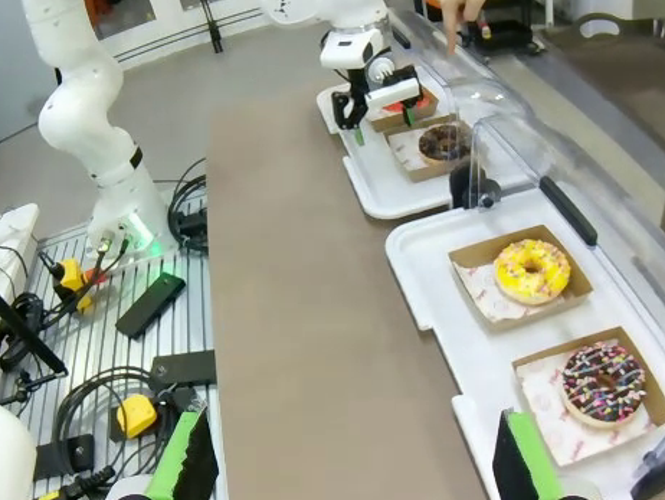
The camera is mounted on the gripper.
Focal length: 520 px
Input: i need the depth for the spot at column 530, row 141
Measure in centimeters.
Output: 54.6 cm
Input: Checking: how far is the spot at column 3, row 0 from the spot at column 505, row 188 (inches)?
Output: 164.6 in
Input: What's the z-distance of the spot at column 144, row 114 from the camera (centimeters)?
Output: 326.5 cm
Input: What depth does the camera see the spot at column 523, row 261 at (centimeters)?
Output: 62.4 cm
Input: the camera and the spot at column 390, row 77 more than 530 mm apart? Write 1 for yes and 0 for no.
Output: 1
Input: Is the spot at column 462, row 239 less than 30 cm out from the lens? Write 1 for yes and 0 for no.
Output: 0
